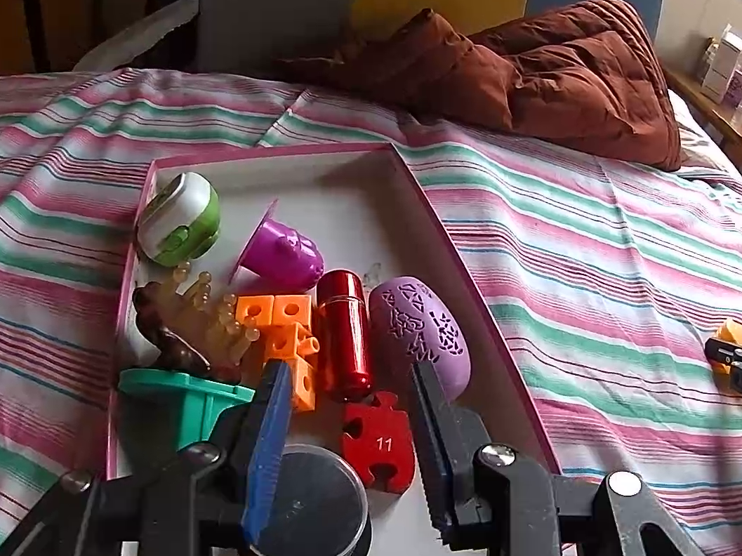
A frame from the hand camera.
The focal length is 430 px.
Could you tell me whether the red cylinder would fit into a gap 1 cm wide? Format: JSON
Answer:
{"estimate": false}
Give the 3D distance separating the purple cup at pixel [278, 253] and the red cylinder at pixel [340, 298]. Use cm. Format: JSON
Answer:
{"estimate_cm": 4.1}
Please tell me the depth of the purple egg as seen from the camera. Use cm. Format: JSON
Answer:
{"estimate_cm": 20.8}
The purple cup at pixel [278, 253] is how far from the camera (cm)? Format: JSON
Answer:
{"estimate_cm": 22.9}
